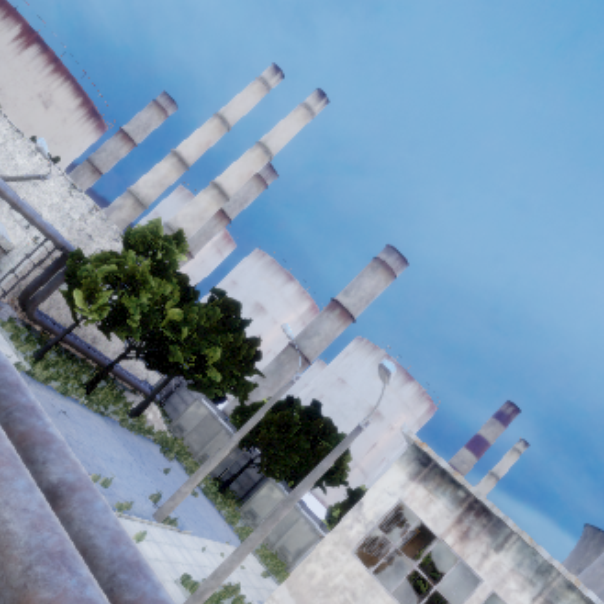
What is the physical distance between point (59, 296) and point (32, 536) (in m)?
34.9

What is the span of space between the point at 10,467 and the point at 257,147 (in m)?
57.0

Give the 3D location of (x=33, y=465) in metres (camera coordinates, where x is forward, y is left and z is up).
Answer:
(5.02, 2.35, -1.42)

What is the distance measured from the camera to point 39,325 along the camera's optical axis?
33348 mm

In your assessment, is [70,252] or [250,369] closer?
[70,252]

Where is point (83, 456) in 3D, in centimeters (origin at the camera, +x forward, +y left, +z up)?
(2429, 924, -647)

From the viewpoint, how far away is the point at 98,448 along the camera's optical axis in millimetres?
26817

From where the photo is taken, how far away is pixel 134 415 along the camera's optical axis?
38.0 metres

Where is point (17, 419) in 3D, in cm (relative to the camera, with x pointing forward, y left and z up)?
(530, 264, -108)

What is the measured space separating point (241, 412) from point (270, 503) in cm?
678

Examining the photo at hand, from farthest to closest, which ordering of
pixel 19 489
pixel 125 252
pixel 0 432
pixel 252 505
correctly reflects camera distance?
pixel 252 505 > pixel 125 252 > pixel 0 432 > pixel 19 489

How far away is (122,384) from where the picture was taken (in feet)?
149

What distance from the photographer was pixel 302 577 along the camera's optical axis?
21302mm

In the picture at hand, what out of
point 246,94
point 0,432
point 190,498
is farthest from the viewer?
point 246,94

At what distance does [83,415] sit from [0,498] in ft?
89.5

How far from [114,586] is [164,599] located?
39cm

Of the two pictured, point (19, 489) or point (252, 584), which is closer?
point (19, 489)

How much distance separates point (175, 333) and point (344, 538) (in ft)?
51.2

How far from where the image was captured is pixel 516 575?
19.9 metres

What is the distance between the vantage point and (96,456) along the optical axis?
84.4 feet

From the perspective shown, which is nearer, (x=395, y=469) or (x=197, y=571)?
(x=395, y=469)

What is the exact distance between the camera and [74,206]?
33958mm

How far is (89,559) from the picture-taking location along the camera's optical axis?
454cm
